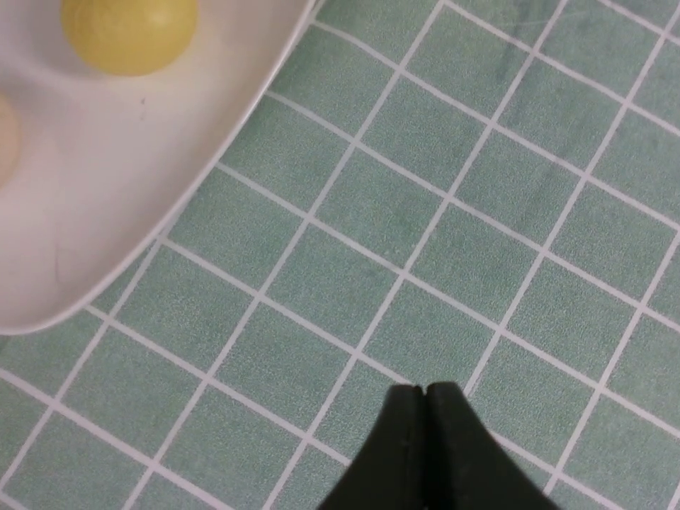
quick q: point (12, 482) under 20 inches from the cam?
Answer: Yes
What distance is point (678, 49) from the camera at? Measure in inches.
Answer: 11.7
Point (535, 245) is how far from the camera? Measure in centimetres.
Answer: 28.2
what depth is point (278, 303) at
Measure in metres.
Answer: 0.282
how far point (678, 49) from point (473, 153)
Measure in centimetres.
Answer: 11.2
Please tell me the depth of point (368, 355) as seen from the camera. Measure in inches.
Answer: 10.9
